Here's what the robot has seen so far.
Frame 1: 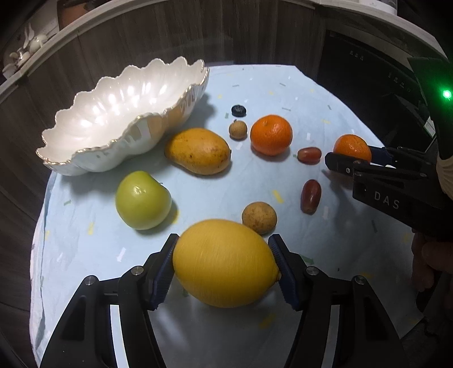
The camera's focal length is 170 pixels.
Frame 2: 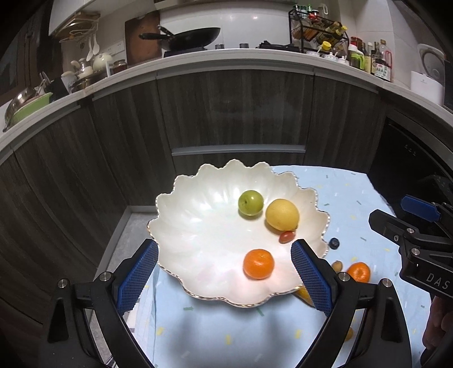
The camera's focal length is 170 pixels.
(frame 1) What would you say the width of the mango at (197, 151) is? roughly 4.5 centimetres
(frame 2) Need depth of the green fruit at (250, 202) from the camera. roughly 30.3 centimetres
